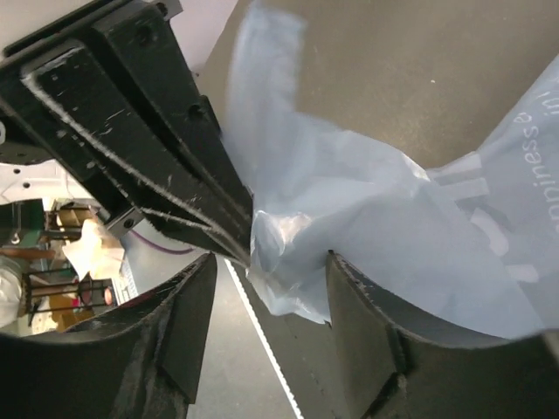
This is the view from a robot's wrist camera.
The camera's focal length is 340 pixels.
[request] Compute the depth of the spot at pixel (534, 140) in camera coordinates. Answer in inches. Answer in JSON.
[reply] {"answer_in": 11.9}
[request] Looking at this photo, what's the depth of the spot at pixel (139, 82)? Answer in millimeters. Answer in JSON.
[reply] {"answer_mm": 126}
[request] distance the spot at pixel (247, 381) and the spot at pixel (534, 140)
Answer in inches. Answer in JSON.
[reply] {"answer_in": 19.8}
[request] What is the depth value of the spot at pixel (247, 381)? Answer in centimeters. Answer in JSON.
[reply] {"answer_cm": 55.0}
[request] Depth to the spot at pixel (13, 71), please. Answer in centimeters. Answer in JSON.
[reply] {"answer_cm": 11.1}
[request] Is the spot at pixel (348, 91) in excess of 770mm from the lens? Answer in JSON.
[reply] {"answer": false}
